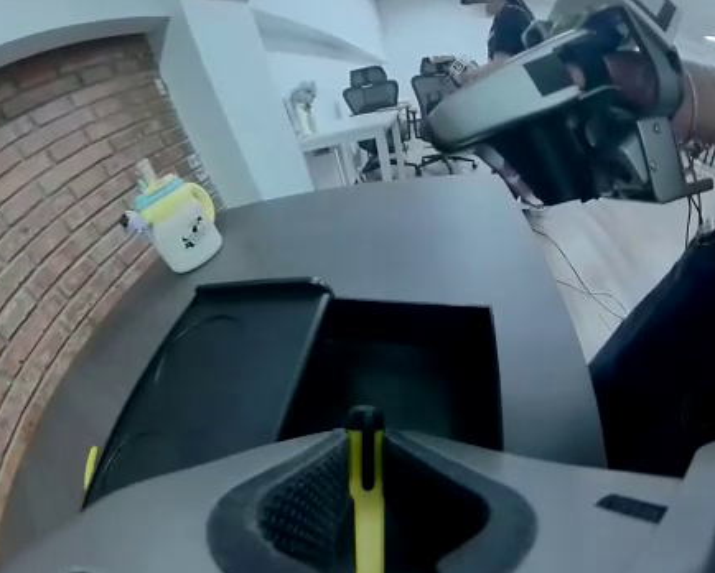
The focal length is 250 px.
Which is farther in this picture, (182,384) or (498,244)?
(498,244)

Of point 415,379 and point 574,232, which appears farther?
point 574,232

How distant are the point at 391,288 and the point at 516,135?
0.607 ft

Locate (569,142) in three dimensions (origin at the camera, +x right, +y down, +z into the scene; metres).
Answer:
(0.125, -0.090, 0.112)

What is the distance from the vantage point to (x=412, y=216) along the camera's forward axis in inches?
15.09

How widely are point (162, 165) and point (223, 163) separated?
0.215m

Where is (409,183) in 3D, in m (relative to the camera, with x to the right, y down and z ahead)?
(0.104, -0.211, 0.487)

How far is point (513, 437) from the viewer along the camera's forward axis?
13.8 centimetres

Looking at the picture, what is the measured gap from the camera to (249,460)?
6.9 centimetres

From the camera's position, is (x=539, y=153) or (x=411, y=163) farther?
(x=411, y=163)

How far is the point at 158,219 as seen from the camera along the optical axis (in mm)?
348

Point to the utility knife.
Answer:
[364,506]

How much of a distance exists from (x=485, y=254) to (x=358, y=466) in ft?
0.897

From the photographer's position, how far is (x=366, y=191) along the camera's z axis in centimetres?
49.3

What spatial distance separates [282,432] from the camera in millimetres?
116

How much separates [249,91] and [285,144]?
27.8 cm

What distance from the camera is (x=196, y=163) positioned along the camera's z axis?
2.611 feet

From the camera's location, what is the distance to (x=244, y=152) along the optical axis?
2.586 feet
